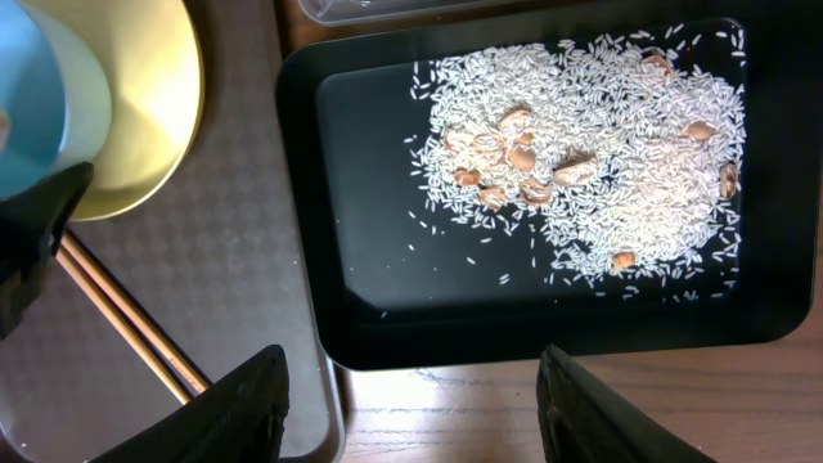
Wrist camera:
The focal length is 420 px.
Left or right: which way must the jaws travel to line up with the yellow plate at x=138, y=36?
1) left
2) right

1

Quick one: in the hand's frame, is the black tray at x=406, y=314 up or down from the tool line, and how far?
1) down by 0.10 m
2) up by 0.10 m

1

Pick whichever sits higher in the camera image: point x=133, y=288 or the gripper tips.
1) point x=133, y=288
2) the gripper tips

1

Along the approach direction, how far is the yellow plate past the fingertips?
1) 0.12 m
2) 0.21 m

2

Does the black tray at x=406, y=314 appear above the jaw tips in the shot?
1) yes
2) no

1

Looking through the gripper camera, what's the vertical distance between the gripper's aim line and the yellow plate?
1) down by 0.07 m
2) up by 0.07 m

2

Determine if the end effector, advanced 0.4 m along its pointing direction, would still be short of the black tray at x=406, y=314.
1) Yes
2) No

2

